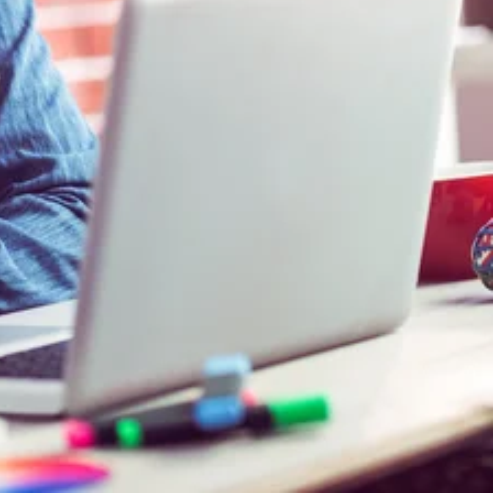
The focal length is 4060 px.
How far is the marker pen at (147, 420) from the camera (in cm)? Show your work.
Edges: (65, 442), (250, 407)
Real size across the view ≈ 8.1 cm
Size in the image = sqrt((250 - 65)^2 + (442 - 407)^2) = 188 px
Depth = focal length * real size / size in the image = 4060 * 8.1 / 188 = 174.9 cm
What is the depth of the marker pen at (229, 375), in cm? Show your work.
Edges: (202, 372), (251, 372)
Real size across the view ≈ 2.1 cm
Size in the image = 251 - 202 = 49 px
Depth = focal length * real size / size in the image = 4060 * 2.1 / 49 = 174.0 cm
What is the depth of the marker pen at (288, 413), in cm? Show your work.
Edges: (246, 419), (331, 409)
Real size across the view ≈ 3.7 cm
Size in the image = sqrt((331 - 246)^2 + (419 - 409)^2) = 86 px
Depth = focal length * real size / size in the image = 4060 * 3.7 / 86 = 174.7 cm
